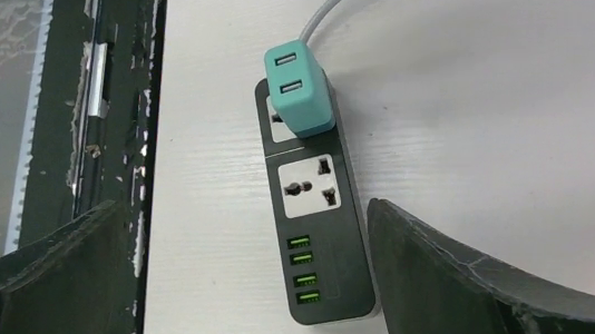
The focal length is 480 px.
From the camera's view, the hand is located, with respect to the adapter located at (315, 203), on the left.
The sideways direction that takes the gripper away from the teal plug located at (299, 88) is left.
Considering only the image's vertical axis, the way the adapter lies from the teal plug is down.
